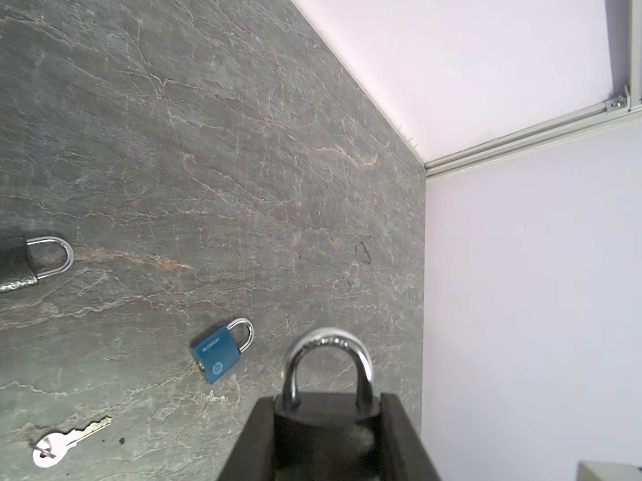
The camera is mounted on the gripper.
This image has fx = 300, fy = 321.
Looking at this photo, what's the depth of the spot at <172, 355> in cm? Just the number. 26
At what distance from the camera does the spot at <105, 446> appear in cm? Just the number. 22
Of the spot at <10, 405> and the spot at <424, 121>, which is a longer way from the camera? spot at <424, 121>
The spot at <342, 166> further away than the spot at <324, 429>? Yes
